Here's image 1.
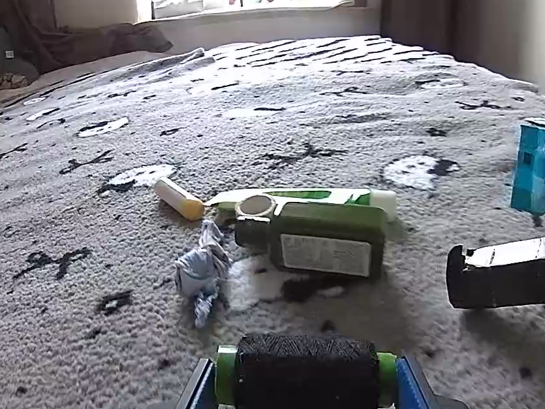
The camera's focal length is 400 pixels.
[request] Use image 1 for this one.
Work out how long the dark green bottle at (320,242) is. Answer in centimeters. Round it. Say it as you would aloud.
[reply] eleven centimetres
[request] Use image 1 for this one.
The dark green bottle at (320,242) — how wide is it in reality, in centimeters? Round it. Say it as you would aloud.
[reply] five centimetres
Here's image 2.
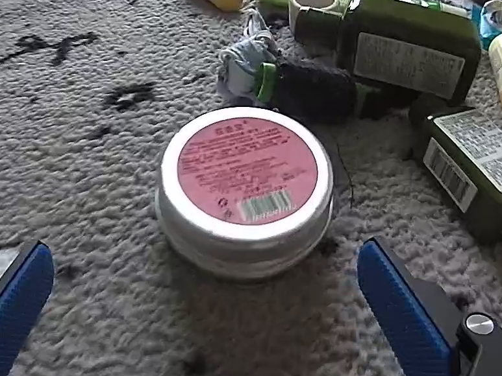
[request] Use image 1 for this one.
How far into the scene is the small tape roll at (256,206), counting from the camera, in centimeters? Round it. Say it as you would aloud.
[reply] thirty-two centimetres
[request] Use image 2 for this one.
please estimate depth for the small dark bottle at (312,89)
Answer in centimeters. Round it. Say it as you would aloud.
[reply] eighteen centimetres
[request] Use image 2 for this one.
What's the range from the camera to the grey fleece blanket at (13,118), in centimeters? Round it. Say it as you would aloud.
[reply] twenty-two centimetres
